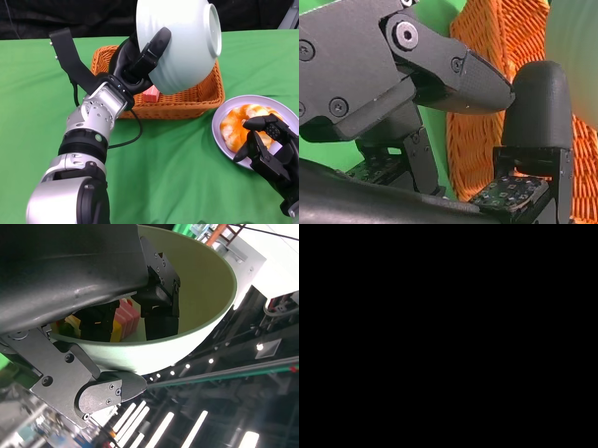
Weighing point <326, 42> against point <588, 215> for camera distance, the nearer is point <326, 42>.
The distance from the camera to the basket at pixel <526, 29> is 47.9cm.
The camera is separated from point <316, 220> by 6.9cm.
